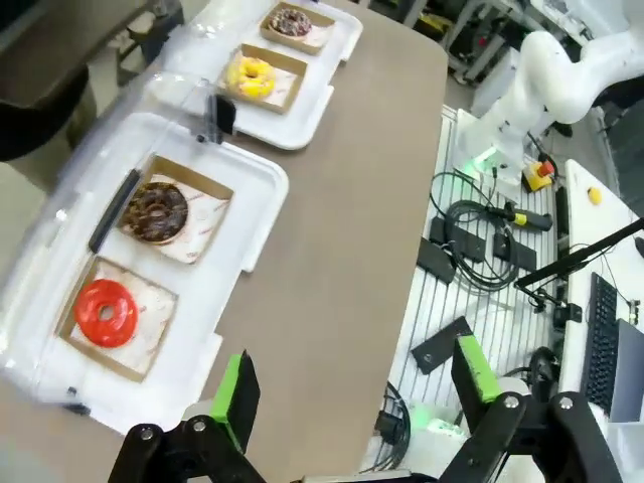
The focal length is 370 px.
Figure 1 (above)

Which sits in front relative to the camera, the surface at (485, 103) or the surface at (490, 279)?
The surface at (490, 279).

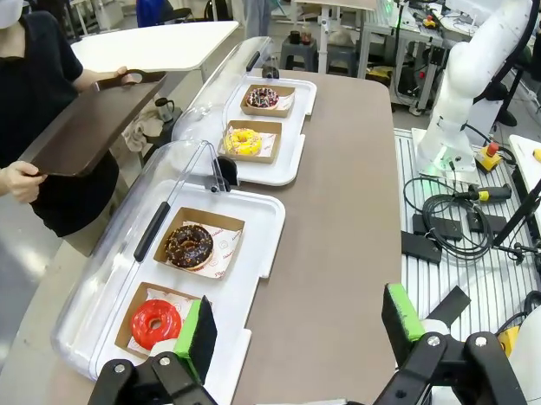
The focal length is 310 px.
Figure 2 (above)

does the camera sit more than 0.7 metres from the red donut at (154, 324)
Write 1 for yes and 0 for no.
0

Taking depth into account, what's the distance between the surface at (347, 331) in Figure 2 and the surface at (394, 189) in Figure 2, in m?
0.352 metres.

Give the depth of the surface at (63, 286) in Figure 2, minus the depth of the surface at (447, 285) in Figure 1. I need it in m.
0.698 metres.

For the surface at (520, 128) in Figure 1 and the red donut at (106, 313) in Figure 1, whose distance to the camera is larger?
The surface at (520, 128) in Figure 1.

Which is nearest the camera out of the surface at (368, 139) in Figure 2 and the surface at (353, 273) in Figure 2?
The surface at (353, 273) in Figure 2.

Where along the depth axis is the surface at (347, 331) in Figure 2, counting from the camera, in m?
0.493 metres.

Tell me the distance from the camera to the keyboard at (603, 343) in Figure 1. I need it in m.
0.742 metres.

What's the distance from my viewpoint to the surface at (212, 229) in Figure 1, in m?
0.519 metres.

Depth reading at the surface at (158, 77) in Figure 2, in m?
0.749 metres.

